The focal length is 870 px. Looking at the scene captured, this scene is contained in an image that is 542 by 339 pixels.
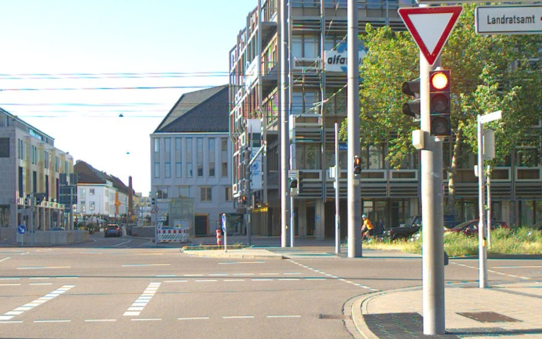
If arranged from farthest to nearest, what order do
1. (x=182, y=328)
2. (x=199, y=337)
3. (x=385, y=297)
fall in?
(x=385, y=297) → (x=182, y=328) → (x=199, y=337)

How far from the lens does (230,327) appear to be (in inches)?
466

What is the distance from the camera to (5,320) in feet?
40.7

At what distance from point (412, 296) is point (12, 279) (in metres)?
10.2

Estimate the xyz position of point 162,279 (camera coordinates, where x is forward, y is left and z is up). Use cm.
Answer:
(2098, 263, -254)

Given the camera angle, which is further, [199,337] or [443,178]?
[443,178]

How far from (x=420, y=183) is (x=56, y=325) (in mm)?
56935

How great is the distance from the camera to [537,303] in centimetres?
1454

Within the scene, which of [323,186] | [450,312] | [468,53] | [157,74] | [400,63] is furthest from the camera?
[323,186]

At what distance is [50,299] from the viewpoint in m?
16.0

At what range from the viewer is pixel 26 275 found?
22480mm

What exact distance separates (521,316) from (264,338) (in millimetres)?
4454

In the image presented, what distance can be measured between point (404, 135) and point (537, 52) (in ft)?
40.0

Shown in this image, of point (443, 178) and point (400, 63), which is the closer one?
point (400, 63)

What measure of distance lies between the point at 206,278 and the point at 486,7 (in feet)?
37.9

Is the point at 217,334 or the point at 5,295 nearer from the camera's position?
the point at 217,334

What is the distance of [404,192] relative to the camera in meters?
67.3

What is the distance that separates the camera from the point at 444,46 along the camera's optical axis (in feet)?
37.2

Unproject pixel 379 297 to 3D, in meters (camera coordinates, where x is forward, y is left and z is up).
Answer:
(16.20, -2.02, -2.28)

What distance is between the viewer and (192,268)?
2447 cm

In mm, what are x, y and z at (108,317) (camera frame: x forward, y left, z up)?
(13086, 2475, -2142)

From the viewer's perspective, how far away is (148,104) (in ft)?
112

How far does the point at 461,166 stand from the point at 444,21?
194ft
